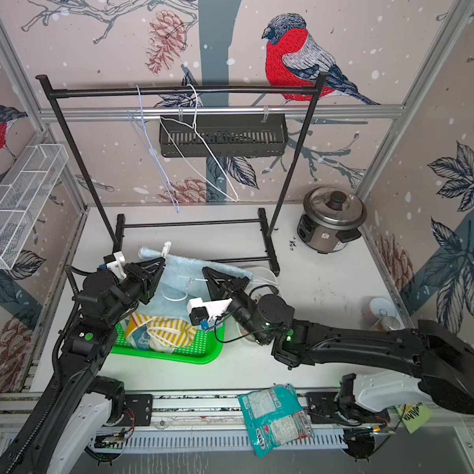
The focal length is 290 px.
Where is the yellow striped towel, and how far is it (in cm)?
(171, 333), 82.1 cm
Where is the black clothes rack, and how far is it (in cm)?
(180, 82), 91.2 cm
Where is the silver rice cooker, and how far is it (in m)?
(333, 216), 0.948 m
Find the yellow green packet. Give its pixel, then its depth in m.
(414, 416), 0.730 m
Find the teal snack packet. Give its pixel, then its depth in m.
(275, 417), 0.708 m
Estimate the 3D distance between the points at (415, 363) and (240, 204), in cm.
91.5
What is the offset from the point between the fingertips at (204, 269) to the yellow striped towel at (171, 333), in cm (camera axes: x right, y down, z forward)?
-9.5, 20.2, 13.4
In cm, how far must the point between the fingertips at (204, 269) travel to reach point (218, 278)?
3.8
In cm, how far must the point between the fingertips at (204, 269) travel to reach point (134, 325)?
29.5
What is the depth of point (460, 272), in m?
0.742
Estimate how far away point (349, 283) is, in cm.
99.2
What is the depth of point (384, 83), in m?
0.896
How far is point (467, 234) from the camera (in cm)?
71.2
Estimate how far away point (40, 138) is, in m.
0.950
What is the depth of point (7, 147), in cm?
84.0
